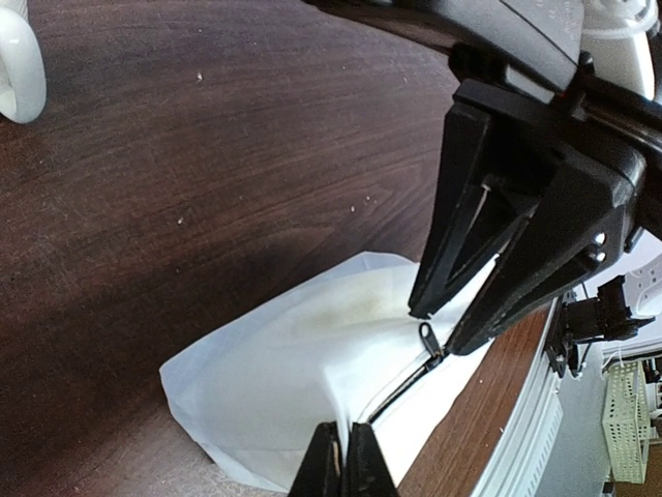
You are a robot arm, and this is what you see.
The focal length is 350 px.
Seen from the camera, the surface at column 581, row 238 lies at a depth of 8 cm.
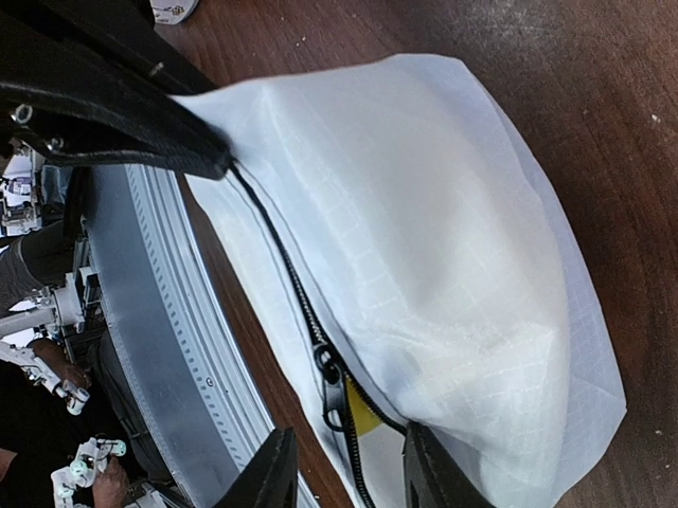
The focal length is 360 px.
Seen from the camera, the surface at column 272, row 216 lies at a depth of 9 cm.
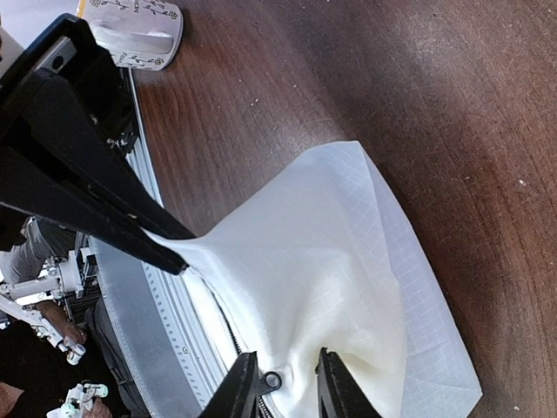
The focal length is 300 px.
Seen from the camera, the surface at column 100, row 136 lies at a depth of 8 cm.
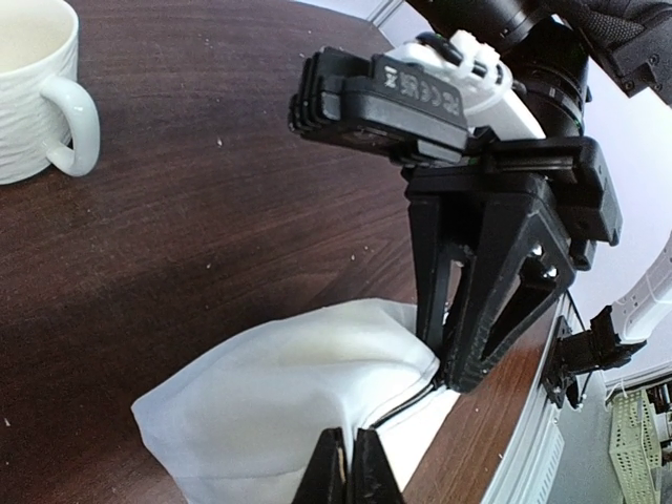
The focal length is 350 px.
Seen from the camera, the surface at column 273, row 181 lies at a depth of 29 cm.
